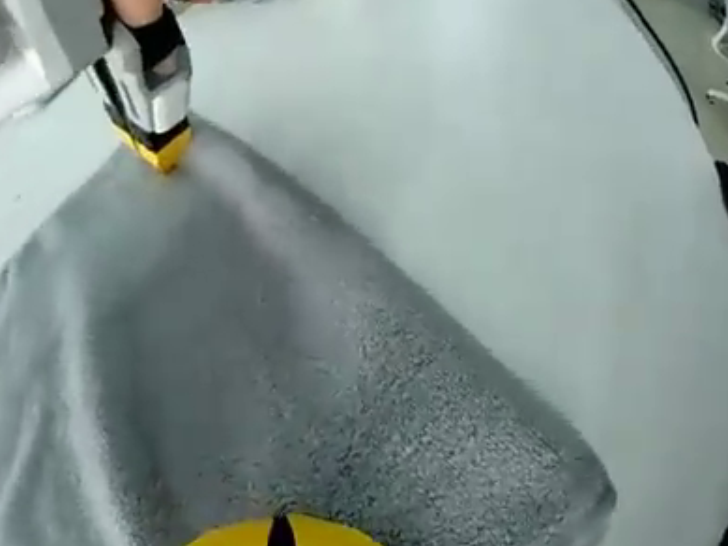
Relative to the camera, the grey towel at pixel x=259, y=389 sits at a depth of 12.8 cm.
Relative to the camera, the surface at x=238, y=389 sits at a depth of 12.8 cm.
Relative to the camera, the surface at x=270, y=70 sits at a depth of 28.7 cm.
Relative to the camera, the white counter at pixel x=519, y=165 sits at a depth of 17.9 cm.
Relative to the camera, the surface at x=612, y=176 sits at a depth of 17.0 cm.
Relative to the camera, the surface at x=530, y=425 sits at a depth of 11.3 cm.
